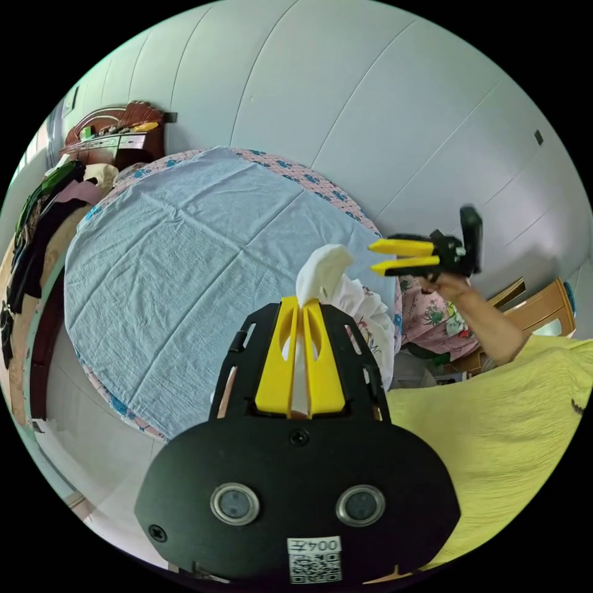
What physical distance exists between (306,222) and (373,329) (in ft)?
1.891

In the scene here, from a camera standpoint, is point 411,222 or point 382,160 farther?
point 411,222

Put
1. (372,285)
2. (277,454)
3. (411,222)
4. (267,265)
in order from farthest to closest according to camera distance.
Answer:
(411,222) → (372,285) → (267,265) → (277,454)

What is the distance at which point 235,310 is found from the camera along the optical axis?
0.501 m

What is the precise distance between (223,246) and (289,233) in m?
0.290

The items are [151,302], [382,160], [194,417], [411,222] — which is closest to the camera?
[194,417]

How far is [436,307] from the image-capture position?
125.4cm

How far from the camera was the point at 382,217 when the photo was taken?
1375 millimetres

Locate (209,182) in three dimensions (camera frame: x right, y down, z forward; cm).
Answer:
(-44.7, -59.8, 68.7)

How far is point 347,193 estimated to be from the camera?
1.266 m

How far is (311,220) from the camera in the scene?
815mm

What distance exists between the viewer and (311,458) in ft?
0.134

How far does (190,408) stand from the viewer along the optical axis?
0.346m

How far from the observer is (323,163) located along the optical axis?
109.3 centimetres

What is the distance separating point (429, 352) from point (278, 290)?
2458 mm

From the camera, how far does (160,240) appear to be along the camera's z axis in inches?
19.21

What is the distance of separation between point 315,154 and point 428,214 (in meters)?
1.121

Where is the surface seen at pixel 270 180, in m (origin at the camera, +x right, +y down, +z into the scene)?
(-0.161, -0.701, 0.861)

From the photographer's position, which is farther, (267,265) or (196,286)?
(267,265)

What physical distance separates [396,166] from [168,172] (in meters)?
1.521

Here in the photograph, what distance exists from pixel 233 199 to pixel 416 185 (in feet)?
4.592

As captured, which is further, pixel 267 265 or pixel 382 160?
pixel 382 160

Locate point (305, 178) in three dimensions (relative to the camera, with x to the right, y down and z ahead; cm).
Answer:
(4.7, -84.1, 102.1)
